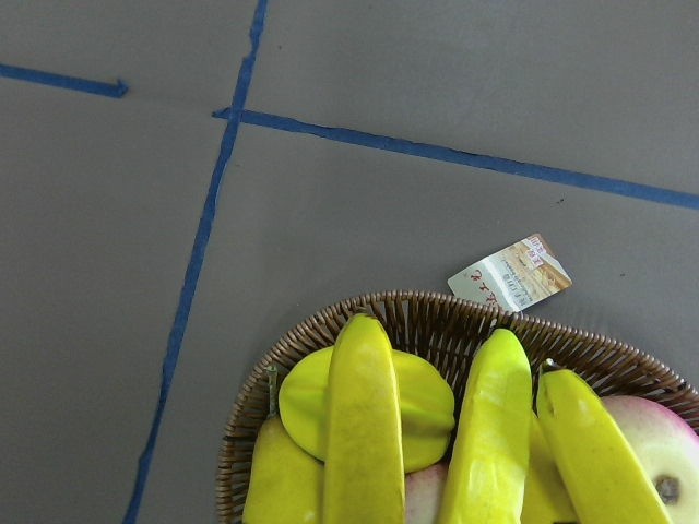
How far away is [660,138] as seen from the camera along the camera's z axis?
35.1 cm

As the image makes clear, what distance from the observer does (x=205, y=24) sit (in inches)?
15.21

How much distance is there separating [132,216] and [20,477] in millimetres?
203

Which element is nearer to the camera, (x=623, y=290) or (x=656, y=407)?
(x=656, y=407)

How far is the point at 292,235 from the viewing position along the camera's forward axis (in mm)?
364

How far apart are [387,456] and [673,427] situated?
0.503 ft

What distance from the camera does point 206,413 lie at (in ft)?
1.162

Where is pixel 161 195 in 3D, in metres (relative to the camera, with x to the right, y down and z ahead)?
(-0.141, -0.048, 0.375)

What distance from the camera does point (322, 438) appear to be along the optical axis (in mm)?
281

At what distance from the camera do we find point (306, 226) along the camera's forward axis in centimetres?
36.4

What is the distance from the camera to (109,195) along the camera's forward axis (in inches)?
14.86

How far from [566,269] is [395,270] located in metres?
0.116

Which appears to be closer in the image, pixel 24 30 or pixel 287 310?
pixel 287 310

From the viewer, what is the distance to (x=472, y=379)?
27.6 cm

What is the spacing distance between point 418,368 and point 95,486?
24.7cm

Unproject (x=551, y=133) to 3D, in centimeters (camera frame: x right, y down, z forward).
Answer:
(14.2, -9.0, 35.7)

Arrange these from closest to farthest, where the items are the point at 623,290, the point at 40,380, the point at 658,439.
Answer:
1. the point at 658,439
2. the point at 623,290
3. the point at 40,380

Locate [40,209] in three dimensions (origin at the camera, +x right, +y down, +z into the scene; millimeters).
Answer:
(-234, -39, 380)

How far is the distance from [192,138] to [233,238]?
8.3 cm

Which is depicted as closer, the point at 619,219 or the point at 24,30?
the point at 619,219

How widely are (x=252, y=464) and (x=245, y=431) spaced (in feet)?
0.069

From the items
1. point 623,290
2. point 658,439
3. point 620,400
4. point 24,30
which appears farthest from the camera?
point 24,30

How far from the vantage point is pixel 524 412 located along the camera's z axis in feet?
0.855
